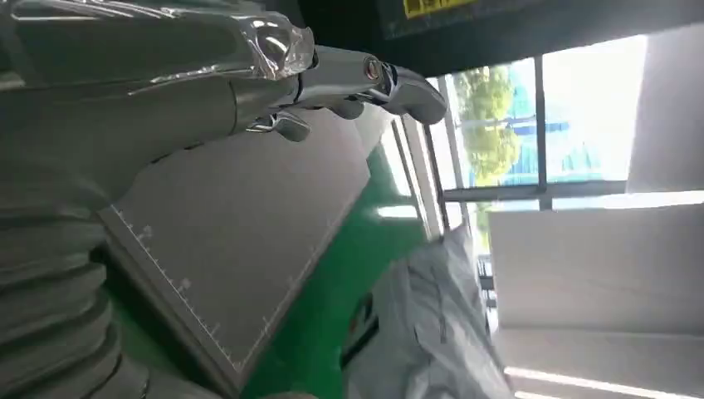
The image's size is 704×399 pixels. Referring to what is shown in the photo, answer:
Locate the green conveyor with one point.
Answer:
(349, 275)

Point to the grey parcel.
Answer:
[440,333]

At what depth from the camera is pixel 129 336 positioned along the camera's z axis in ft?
0.763

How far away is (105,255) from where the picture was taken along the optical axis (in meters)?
0.213

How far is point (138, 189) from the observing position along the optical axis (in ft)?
0.757
